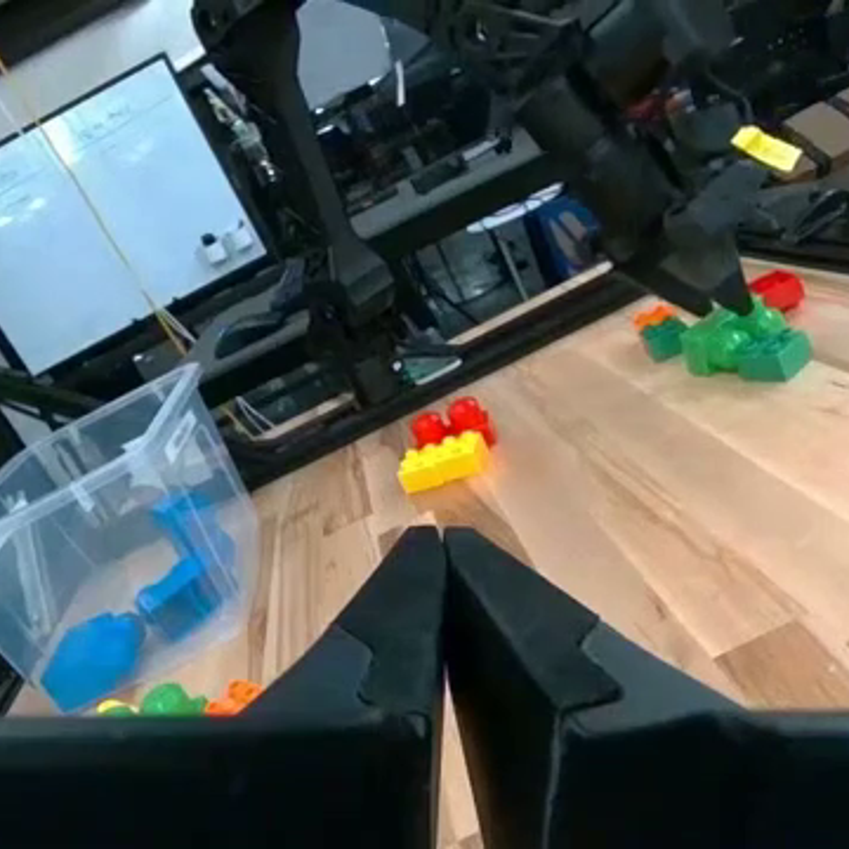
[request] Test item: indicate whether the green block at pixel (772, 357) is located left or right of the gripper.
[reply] Right.
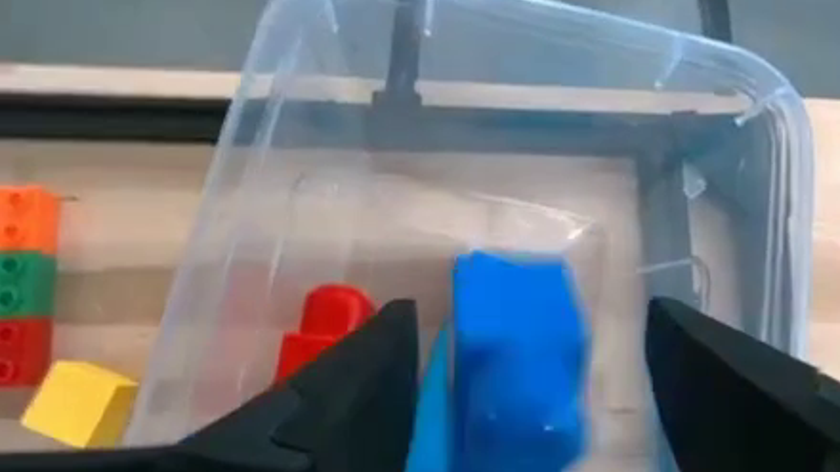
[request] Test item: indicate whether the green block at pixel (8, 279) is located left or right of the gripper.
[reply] Left.
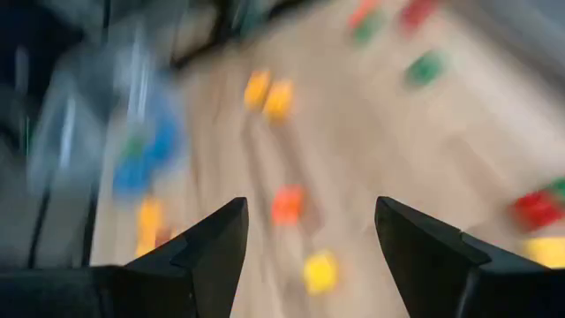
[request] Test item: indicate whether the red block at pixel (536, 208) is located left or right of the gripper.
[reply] Right.
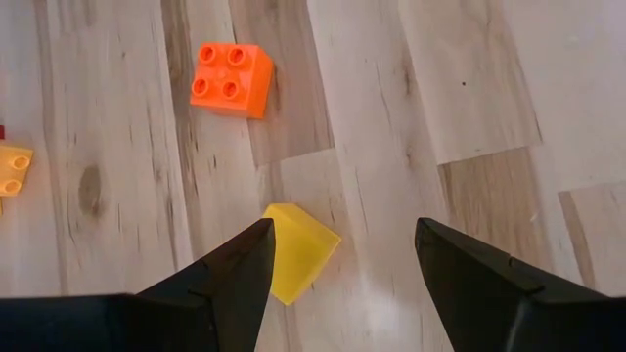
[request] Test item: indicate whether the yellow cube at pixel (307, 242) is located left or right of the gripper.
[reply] Left.
